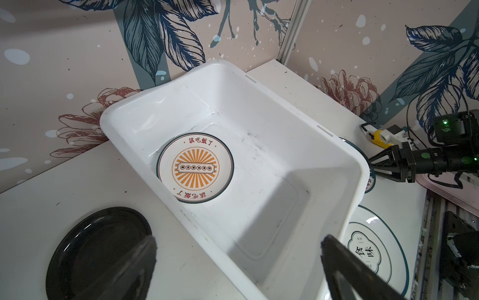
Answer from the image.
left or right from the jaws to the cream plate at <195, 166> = left
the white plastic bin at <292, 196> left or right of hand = right
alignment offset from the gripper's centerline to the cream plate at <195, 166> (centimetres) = left: 10.0 and down: 13.5
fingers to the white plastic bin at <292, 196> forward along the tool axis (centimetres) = 26.2
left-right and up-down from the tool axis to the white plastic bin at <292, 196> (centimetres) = right: 13.9 and down: 20.6
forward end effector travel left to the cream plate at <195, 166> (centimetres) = 28.6
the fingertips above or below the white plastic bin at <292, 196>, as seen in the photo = below
